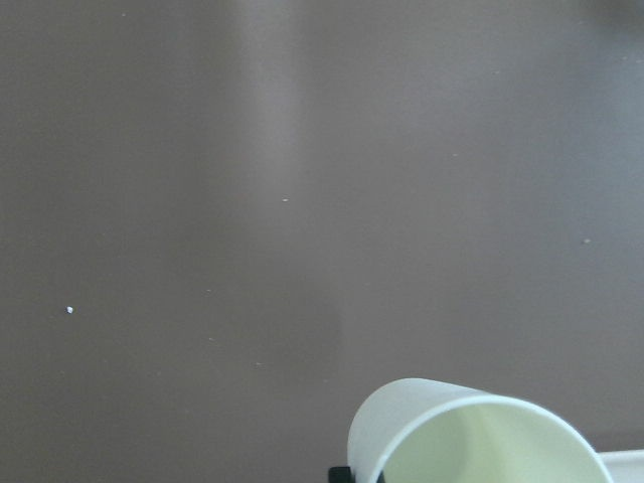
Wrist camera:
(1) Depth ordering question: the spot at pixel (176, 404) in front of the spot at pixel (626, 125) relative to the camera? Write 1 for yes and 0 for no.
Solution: 1
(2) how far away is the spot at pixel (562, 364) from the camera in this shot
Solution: approximately 287 mm
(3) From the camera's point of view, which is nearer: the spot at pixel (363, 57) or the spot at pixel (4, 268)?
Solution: the spot at pixel (4, 268)
